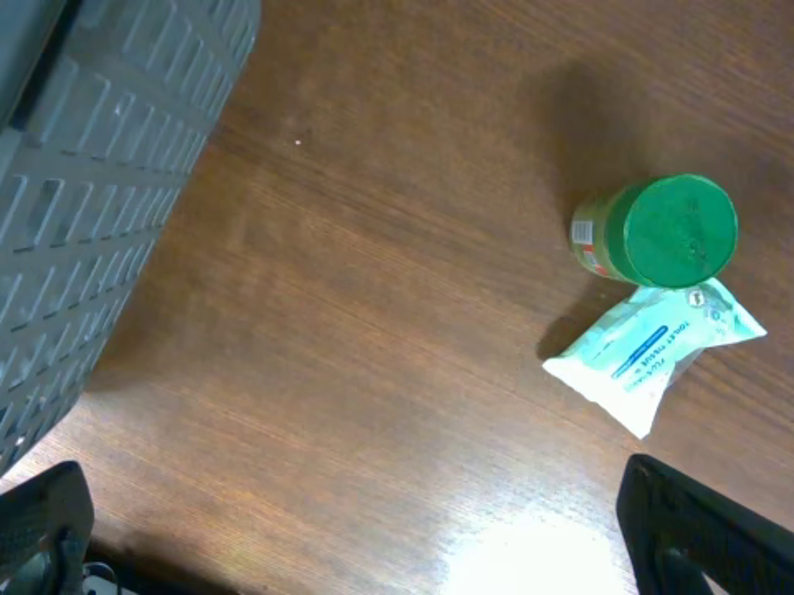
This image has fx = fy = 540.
**Which way should I jog the tool to line it up with the grey slotted basket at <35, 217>, left or right?**
Left

**How close are the fingertips to the small packet, distance-wise? Answer in cm. No need to be exact.**
33 cm

**Robot, how far are your fingertips from the barcode at <579, 225>? Answer in cm. No need to be exact.**
32 cm

**Robot, how far forward along the gripper's axis is the grey slotted basket from your fingertips? Answer in cm. No need to be exact.**
11 cm

